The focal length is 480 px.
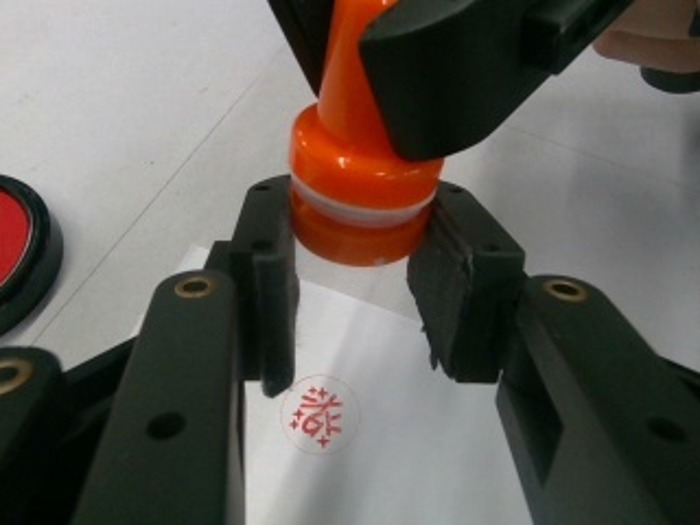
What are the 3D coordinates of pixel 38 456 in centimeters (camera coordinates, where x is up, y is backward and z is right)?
(-2.1, -5.0, -3.4)

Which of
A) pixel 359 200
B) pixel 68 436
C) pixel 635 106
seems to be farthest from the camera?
pixel 635 106

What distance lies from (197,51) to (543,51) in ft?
0.684

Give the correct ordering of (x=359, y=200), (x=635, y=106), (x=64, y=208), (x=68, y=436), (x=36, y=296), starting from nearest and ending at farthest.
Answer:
(x=68, y=436), (x=359, y=200), (x=36, y=296), (x=64, y=208), (x=635, y=106)

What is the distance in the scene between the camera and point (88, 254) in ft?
0.546

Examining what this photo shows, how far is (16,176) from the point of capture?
0.598 ft

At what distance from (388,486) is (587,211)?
0.133m

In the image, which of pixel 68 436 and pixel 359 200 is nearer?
pixel 68 436

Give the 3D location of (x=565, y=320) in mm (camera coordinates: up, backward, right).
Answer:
(-9, -73, 32)

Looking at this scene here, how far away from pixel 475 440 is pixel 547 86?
175 mm

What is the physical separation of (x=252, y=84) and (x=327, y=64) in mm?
162

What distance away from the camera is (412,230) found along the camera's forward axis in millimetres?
93

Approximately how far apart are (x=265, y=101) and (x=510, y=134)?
4.37 inches

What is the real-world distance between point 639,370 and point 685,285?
0.144 m

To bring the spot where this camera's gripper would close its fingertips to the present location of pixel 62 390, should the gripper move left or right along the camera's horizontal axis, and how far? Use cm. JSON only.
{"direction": "left", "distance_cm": 3.4}

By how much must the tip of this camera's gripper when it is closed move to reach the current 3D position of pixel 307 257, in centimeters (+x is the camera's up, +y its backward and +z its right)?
(-0.3, -6.5, -1.4)

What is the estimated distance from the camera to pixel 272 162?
195 mm

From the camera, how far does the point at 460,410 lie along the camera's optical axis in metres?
0.149

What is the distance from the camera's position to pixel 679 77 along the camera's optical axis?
14.9 centimetres

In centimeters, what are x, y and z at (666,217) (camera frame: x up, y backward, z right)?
(1.8, -19.7, 12.6)

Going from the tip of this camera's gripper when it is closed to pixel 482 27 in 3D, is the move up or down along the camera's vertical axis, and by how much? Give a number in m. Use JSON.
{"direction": "up", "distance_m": 0.024}

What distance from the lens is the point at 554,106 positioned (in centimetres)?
22.7

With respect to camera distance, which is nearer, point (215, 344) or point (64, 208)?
point (215, 344)

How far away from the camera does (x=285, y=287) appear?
0.254ft

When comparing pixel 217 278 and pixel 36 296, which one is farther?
pixel 36 296

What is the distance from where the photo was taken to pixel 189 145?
198 mm

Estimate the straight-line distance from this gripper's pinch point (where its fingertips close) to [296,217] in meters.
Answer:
0.020
